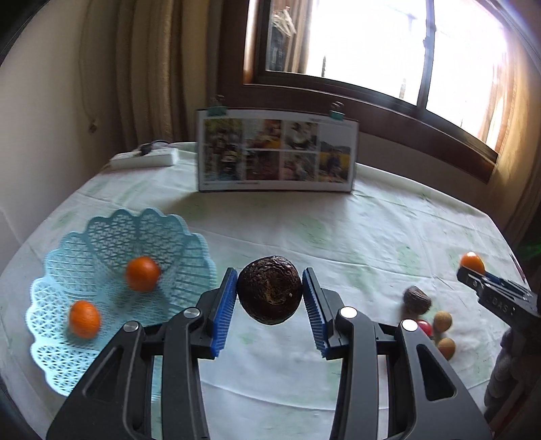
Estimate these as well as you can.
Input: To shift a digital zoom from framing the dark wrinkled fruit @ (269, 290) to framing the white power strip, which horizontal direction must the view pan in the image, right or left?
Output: Left.
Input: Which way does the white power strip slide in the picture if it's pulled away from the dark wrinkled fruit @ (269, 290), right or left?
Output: Left.
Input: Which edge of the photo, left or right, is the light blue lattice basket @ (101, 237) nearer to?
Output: Left.
